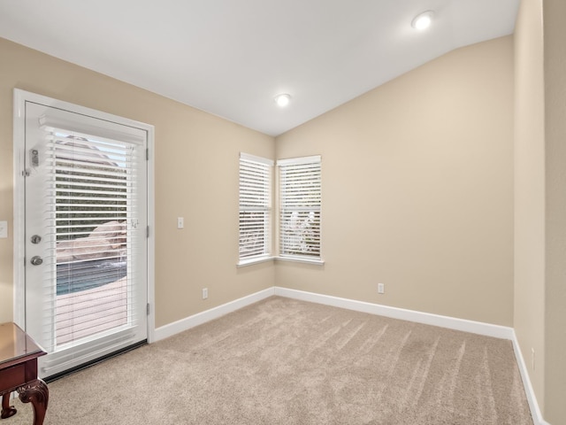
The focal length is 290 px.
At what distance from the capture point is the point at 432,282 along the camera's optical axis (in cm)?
334

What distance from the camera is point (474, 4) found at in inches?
101

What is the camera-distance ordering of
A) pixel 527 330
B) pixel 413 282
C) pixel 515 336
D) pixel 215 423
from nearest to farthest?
1. pixel 215 423
2. pixel 527 330
3. pixel 515 336
4. pixel 413 282

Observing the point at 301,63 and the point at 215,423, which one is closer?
the point at 215,423

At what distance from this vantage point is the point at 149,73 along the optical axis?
8.59ft

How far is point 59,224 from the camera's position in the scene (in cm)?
222

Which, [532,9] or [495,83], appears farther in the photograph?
[495,83]

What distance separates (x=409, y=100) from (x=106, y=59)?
123 inches

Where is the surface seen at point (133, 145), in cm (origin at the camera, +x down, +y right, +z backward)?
(-62, -138, -272)

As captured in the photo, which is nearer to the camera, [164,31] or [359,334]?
[164,31]

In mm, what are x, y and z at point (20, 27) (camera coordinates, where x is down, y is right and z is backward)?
(-1207, -1717, -1924)

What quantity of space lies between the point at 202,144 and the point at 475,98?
3004 millimetres

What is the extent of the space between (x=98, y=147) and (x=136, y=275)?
1.18 meters

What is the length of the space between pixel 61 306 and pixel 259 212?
2.59m

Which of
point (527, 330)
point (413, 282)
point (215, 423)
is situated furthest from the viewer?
point (413, 282)

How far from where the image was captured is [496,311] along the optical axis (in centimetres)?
302

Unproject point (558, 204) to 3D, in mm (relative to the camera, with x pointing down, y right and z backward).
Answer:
(-41, 1493, -1593)

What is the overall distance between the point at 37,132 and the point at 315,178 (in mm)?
3052

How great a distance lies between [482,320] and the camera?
3082mm

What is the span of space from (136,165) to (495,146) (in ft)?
11.7

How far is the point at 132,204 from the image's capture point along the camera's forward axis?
8.87ft

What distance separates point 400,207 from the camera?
3.52 meters

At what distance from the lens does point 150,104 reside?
9.37ft
